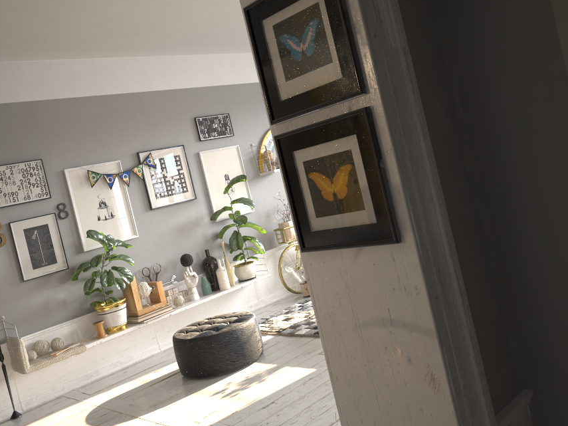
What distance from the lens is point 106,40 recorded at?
17.4 feet

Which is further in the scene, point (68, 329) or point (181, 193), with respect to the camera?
point (181, 193)

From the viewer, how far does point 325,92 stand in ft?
5.21

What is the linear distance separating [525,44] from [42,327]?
187 inches

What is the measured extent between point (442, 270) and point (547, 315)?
439mm

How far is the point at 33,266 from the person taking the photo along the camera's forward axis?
515cm

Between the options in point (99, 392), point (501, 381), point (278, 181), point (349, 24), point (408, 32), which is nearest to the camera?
point (349, 24)

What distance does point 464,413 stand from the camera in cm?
155

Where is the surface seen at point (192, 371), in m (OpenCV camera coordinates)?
(-0.73, 1.26, 4.69)

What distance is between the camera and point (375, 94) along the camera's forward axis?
4.87 feet

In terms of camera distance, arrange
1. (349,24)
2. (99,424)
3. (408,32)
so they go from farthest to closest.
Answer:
(99,424), (408,32), (349,24)

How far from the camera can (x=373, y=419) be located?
1736 mm

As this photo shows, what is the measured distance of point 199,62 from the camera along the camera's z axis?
263 inches

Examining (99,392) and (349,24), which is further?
(99,392)

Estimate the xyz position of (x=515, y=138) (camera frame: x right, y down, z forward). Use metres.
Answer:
(0.67, -0.22, 1.71)

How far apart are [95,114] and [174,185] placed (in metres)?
1.09

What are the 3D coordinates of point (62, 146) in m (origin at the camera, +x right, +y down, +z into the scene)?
(-2.08, -0.62, 5.46)

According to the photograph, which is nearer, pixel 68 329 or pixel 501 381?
pixel 501 381

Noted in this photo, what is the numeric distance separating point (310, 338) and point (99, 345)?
1.99m

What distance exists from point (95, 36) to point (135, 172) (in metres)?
1.40

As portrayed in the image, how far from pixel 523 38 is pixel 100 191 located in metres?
4.71

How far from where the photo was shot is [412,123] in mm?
1539

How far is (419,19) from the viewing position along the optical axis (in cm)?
173
